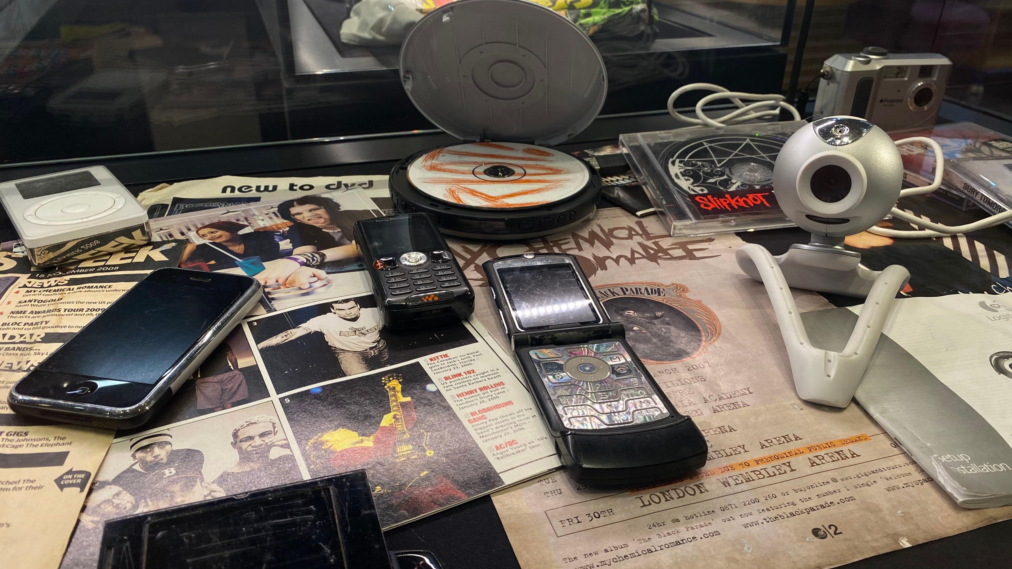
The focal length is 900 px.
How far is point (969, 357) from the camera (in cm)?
40.6
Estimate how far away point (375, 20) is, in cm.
59.1
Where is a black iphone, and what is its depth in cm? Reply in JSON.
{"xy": [137, 349], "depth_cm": 38.0}
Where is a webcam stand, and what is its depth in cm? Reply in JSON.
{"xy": [824, 278], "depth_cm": 44.9}
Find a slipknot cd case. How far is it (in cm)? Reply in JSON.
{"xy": [710, 175], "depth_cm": 54.3}
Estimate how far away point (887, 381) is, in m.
0.393
